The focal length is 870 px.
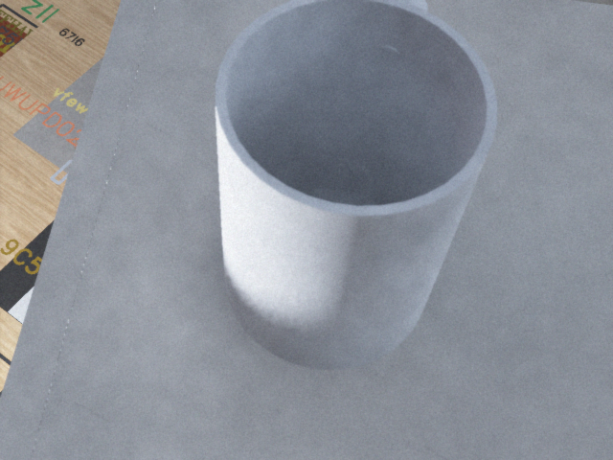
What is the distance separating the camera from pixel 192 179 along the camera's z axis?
1.186 feet

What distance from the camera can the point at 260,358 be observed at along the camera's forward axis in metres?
0.323

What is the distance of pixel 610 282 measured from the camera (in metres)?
0.348

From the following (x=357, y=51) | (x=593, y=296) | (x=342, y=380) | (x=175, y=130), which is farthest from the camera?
(x=175, y=130)

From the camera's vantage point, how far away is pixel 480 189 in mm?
367

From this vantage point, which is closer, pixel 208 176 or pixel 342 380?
pixel 342 380

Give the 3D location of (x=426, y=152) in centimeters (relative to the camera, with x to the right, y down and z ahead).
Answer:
(4.2, -2.7, 30.6)

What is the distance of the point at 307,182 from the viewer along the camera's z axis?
0.352 m

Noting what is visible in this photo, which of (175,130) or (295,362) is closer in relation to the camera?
(295,362)

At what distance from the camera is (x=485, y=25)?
1.361 ft

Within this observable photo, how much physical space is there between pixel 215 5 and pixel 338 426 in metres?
0.210

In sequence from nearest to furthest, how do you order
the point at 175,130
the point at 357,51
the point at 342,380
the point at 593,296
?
the point at 357,51 → the point at 342,380 → the point at 593,296 → the point at 175,130

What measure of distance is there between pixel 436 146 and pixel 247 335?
3.95 inches

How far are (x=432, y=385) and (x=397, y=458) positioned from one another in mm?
31

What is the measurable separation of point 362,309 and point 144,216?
0.379 feet

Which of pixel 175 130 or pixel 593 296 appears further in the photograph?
pixel 175 130

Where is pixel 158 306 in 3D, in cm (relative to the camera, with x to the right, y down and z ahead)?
(-5.7, 2.9, 33.2)

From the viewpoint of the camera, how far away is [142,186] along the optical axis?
358mm

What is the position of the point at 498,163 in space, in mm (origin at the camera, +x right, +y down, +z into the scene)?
(83, -29, 375)

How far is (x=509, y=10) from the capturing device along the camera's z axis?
1.381 feet

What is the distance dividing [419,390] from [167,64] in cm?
18.4

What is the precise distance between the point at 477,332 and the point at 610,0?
841mm

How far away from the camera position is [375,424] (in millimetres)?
313
